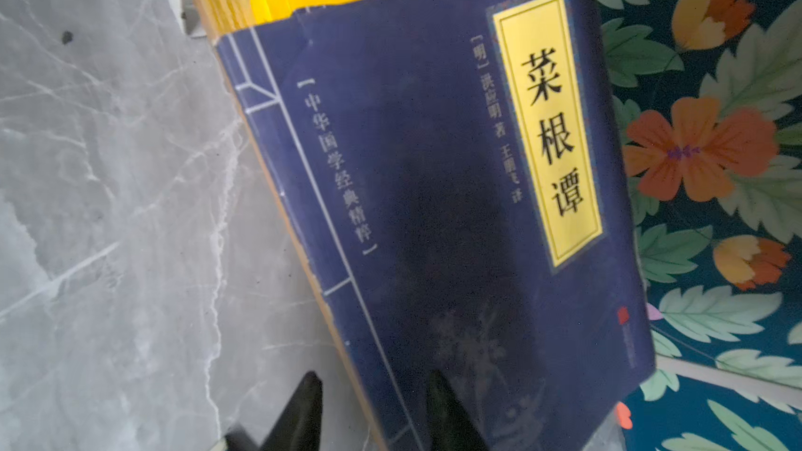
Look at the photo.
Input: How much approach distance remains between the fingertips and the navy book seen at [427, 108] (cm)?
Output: The navy book seen at [427, 108] is 4.2 cm ahead.
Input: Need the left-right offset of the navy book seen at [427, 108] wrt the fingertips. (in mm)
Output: Roughly 19 mm to the right.
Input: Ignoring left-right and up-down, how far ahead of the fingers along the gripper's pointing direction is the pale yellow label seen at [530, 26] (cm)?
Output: 7.1 cm along the approach axis.
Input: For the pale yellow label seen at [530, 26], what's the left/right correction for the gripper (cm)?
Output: About 6.1 cm to the right, I think.
